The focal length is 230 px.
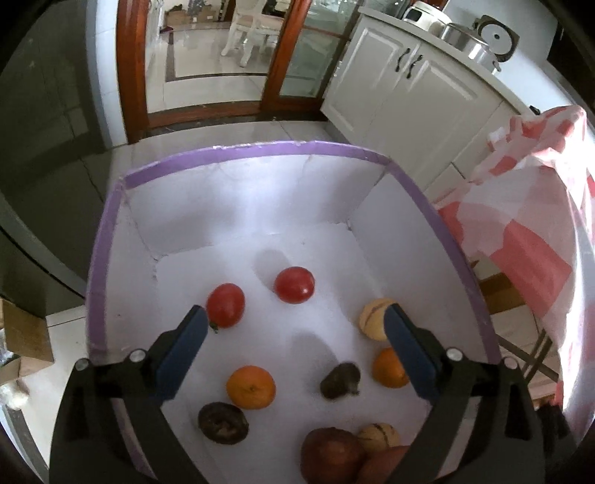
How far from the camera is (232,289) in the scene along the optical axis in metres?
0.190

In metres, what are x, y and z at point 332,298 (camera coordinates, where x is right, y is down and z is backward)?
(0.039, 0.056, -0.239)

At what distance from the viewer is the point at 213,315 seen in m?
0.177

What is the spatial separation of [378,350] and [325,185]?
186 millimetres

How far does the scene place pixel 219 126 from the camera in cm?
103.6

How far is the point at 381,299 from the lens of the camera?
0.220 metres

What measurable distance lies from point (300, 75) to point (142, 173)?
131.8 cm

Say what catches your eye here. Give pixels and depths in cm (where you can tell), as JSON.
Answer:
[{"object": "pale yellow fruit", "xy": [376, 319], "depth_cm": 21.2}, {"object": "red-and-white checked cloth", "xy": [527, 238]}]

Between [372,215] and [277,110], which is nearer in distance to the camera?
[372,215]

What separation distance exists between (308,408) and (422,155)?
2.892ft

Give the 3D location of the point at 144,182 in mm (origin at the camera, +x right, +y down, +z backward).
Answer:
(-101, -41, -123)

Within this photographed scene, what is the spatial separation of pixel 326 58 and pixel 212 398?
147.5 centimetres

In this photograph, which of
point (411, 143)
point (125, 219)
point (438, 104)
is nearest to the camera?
point (125, 219)

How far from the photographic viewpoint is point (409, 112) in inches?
27.86

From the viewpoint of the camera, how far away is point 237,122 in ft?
3.575

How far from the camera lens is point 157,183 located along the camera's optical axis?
132 millimetres

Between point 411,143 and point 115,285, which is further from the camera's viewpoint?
point 411,143

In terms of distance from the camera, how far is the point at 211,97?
3.790 feet
